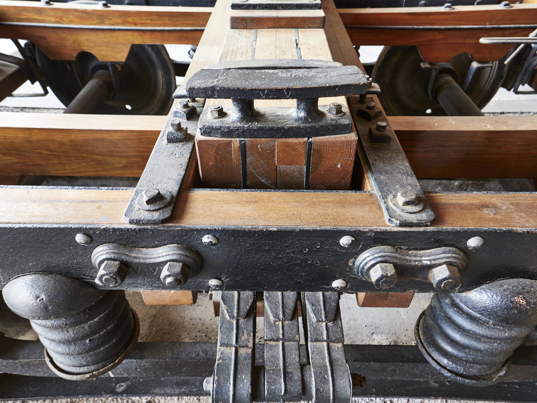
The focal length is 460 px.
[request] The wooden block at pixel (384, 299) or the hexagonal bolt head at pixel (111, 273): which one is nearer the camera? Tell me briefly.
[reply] Going with the hexagonal bolt head.
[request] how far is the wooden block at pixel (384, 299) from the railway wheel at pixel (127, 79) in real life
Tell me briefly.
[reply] About 2052mm.
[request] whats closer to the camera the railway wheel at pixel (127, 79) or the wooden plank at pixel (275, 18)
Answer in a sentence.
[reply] The wooden plank is nearer.
